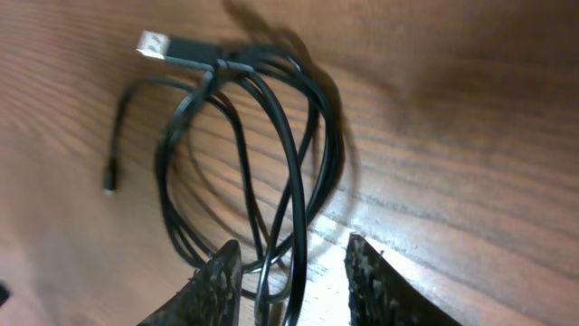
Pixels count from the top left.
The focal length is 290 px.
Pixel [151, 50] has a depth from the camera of 16cm.
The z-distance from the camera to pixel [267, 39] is 17cm.
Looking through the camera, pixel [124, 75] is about 24cm away.
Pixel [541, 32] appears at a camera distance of 11cm.
